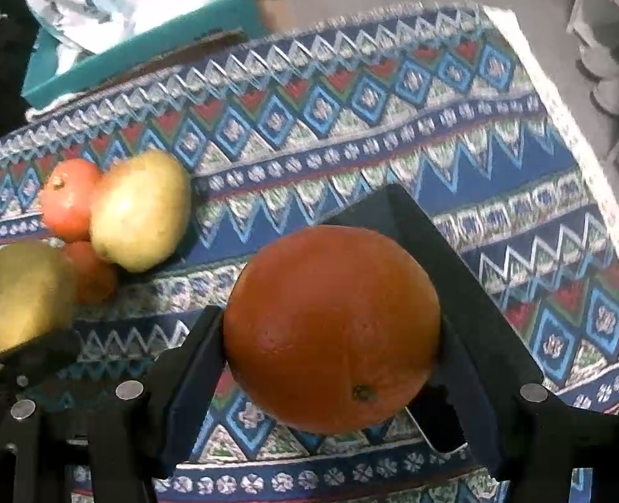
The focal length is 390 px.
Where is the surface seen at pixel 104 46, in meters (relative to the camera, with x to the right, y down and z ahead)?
(-0.295, -0.279, 0.437)

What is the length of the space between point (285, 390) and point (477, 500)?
145 mm

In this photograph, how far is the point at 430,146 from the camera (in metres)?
0.249

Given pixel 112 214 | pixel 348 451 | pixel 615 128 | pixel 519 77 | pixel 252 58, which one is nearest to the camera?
pixel 348 451

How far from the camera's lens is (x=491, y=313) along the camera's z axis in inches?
7.85

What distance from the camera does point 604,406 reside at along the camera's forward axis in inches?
6.33

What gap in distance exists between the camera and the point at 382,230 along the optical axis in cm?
23.5

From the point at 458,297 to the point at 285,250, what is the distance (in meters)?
0.138

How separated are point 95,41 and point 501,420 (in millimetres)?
602

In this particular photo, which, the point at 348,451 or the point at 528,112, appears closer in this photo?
the point at 348,451

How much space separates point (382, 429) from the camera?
0.641 ft

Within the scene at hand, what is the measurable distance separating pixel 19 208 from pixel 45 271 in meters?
0.220

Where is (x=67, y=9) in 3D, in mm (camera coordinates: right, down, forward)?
(-364, -341, 403)

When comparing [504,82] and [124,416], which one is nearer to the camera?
[124,416]

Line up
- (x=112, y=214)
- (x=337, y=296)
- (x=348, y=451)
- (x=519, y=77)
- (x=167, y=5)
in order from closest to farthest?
(x=337, y=296) < (x=348, y=451) < (x=112, y=214) < (x=519, y=77) < (x=167, y=5)

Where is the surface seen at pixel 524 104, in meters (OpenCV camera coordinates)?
(0.155, -0.104, 0.235)

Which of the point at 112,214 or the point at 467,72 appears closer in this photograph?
the point at 112,214

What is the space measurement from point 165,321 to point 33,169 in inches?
8.80

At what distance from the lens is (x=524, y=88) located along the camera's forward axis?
0.786ft

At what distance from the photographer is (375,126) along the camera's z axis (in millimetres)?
270

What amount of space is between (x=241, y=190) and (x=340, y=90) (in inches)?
4.25

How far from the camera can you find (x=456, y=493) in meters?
0.163

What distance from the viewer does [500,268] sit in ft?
0.697
